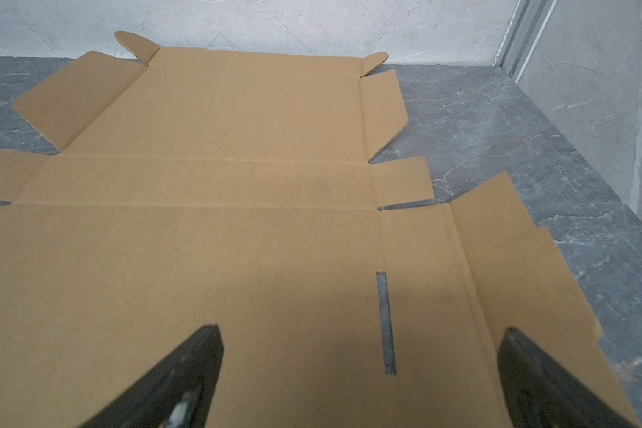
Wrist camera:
| lateral gap from the jaws to the cardboard at pixel <198, 212> | left: 12.3 centimeters |
| the cardboard at pixel <198, 212> forward distance from tips along the approach axis | 12.6 centimeters |
